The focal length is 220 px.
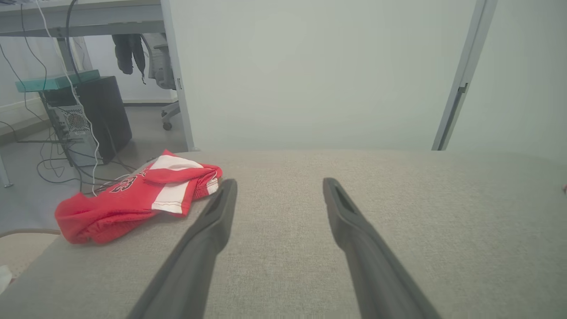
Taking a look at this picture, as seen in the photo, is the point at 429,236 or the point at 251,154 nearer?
the point at 429,236

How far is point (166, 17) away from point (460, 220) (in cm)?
92.1

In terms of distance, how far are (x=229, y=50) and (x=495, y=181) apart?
790mm

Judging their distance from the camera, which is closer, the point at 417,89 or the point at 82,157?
the point at 417,89

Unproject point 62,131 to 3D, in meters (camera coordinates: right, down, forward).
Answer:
(-1.240, -0.219, 1.157)

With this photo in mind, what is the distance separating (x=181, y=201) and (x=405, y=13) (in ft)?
2.728

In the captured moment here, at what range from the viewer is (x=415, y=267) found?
0.244 m

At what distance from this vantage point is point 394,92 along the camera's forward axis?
77.6 centimetres

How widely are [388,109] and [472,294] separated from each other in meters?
0.713

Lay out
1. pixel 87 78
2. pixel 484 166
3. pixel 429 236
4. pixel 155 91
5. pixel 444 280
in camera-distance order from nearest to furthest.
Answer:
1. pixel 444 280
2. pixel 429 236
3. pixel 484 166
4. pixel 87 78
5. pixel 155 91

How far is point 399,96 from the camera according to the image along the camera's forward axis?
78.3cm

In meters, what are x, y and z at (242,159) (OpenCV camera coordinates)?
(-0.093, -0.026, 0.494)

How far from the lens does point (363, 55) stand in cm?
72.1

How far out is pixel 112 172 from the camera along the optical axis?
3.975ft

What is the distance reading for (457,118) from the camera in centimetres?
81.8

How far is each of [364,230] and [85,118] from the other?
5.108ft

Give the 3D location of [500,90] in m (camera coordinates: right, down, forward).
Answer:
(0.797, -0.298, 0.764)

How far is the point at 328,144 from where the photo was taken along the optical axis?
876 millimetres

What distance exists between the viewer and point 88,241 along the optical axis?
27.9cm

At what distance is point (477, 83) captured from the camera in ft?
2.475

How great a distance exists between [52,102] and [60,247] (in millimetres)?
1299

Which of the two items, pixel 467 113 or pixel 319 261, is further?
pixel 467 113

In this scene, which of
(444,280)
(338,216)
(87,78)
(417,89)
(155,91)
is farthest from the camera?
(155,91)
